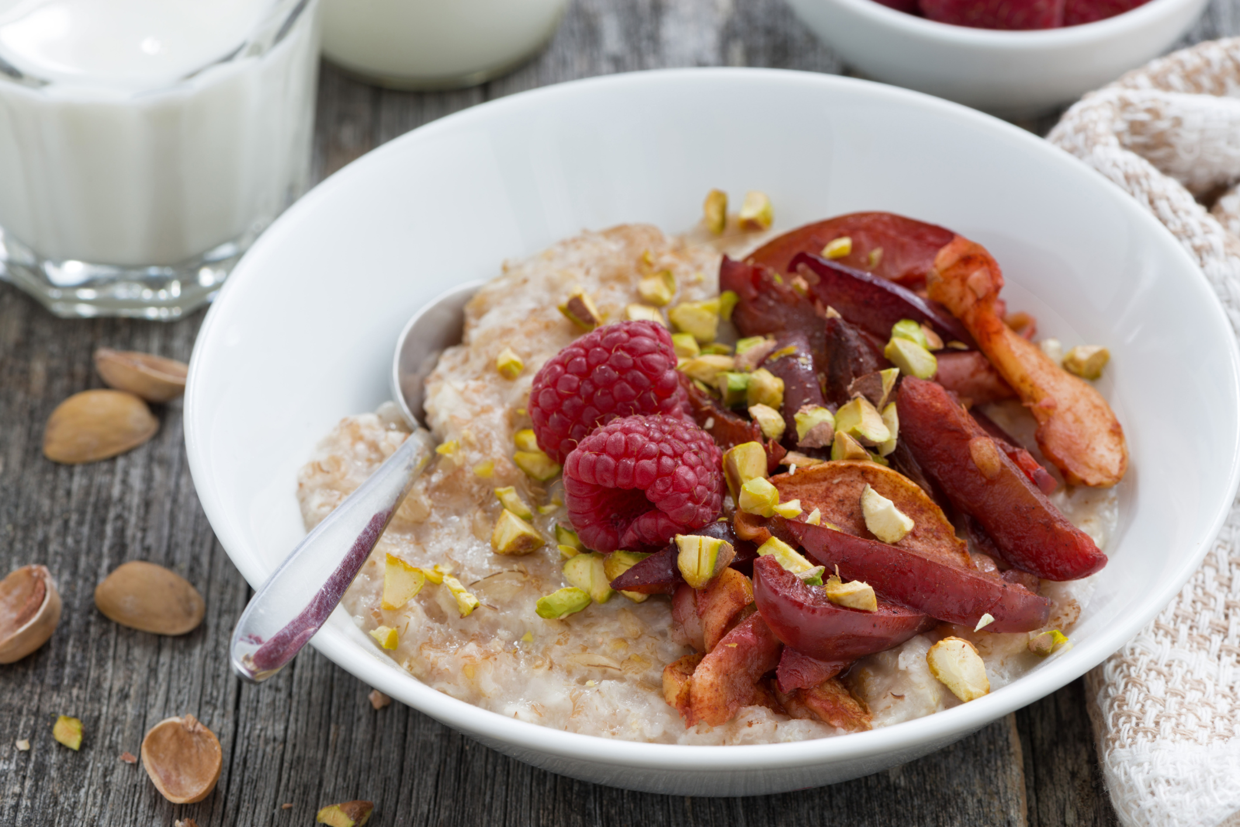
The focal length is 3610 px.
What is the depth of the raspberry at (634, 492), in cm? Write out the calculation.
Edges: (563, 483), (725, 483)
Physical span ≈ 2.5 cm
Apparent span = 725 - 563 = 162 px
Distance from the camera = focal length * physical span / apparent span = 3610 * 2.5 / 162 = 55.7 cm
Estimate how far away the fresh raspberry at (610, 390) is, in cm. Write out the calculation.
Edges: (529, 413), (675, 354)
Physical span ≈ 2.5 cm
Apparent span = sqrt((675 - 529)^2 + (413 - 354)^2) = 157 px
Distance from the camera = focal length * physical span / apparent span = 3610 * 2.5 / 157 = 57.5 cm
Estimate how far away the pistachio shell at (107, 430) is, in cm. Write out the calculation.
Edges: (42, 443), (158, 420)
Physical span ≈ 2.1 cm
Apparent span = sqrt((158 - 42)^2 + (443 - 420)^2) = 118 px
Distance from the camera = focal length * physical span / apparent span = 3610 * 2.1 / 118 = 64.2 cm
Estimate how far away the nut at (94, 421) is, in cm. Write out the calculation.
Edges: (42, 443), (157, 418)
Physical span ≈ 2.1 cm
Apparent span = sqrt((157 - 42)^2 + (443 - 418)^2) = 118 px
Distance from the camera = focal length * physical span / apparent span = 3610 * 2.1 / 118 = 64.2 cm
